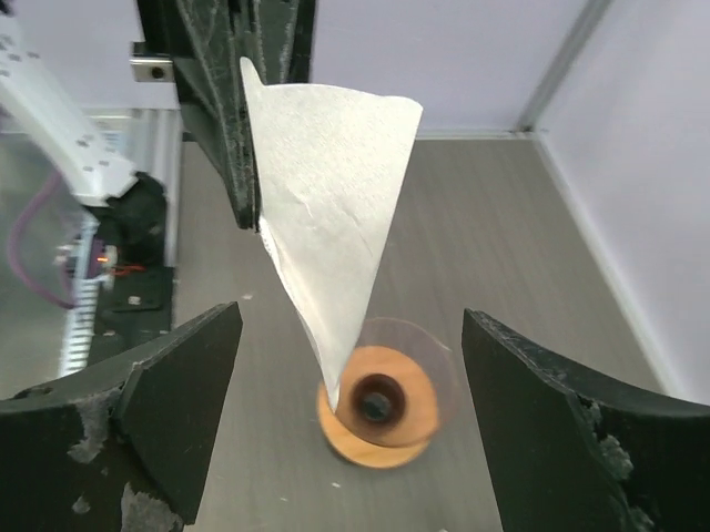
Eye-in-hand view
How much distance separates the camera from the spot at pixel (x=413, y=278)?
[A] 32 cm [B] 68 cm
B

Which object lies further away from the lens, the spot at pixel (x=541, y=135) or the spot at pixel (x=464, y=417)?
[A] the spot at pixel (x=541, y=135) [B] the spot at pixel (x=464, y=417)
A

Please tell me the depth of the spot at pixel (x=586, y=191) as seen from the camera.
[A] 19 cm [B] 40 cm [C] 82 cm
C

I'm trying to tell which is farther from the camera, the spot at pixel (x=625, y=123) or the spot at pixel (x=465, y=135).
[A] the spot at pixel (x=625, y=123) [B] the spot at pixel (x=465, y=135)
B

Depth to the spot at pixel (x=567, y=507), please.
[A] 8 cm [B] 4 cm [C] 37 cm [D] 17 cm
A

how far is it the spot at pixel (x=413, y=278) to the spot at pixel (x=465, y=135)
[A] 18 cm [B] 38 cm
B

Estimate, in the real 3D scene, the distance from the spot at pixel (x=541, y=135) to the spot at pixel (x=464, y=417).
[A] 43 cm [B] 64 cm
B

